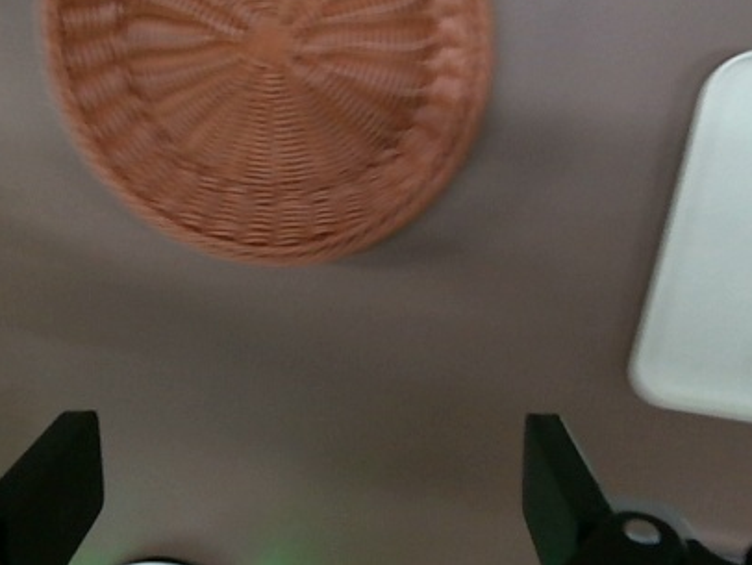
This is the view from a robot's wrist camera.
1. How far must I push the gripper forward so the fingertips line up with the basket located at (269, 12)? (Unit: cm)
Estimated 34.9 cm.
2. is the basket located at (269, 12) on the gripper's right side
No.
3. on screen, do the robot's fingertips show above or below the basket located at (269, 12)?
In the shot, the robot's fingertips are below the basket located at (269, 12).
